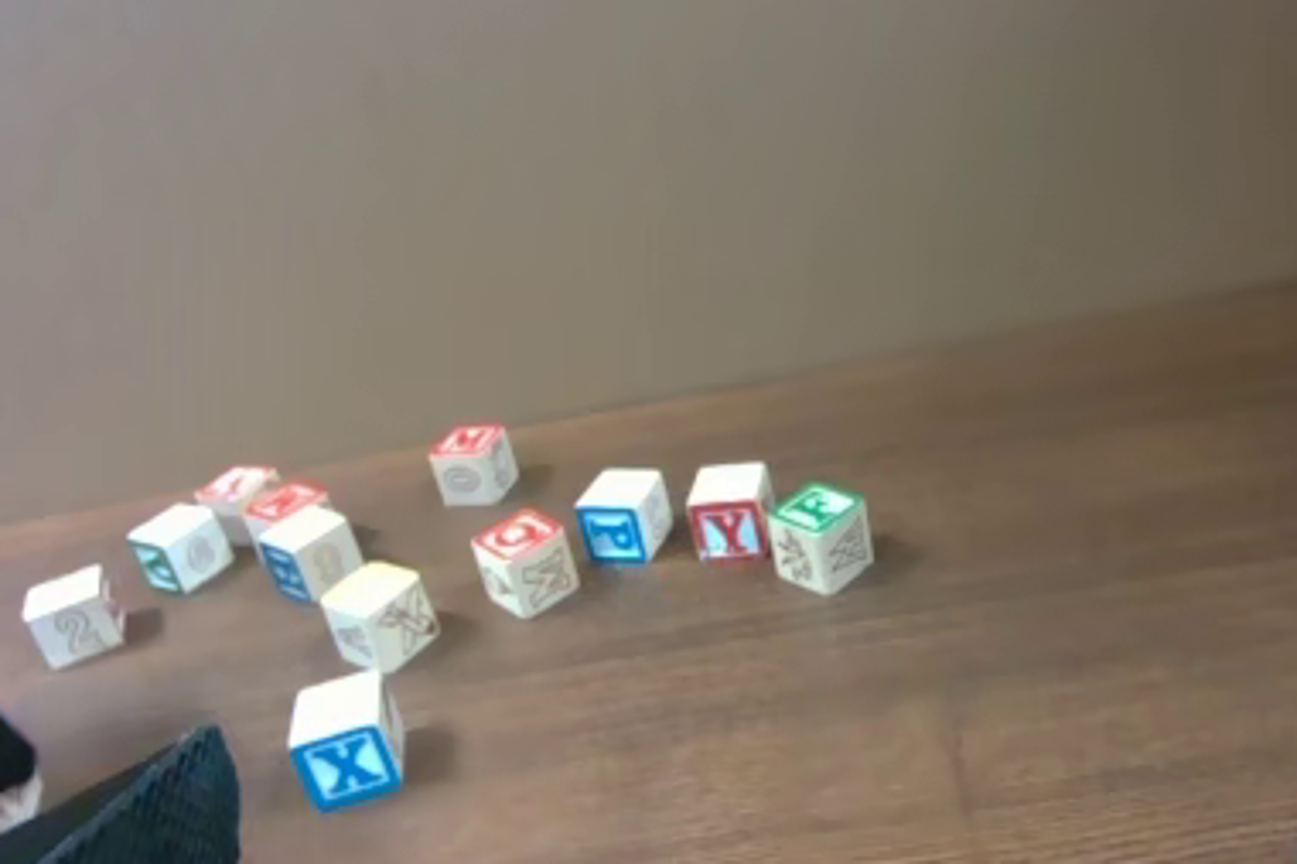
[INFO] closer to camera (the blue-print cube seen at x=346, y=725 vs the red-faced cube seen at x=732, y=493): The blue-print cube.
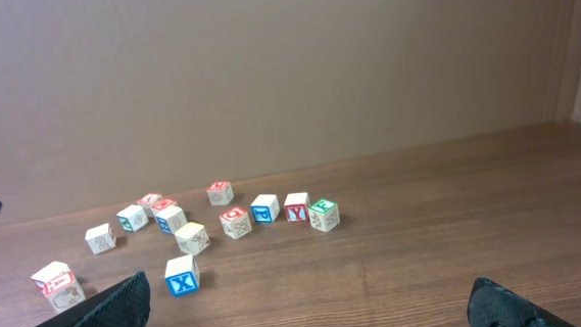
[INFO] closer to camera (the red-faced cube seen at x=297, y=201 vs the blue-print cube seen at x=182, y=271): The blue-print cube.
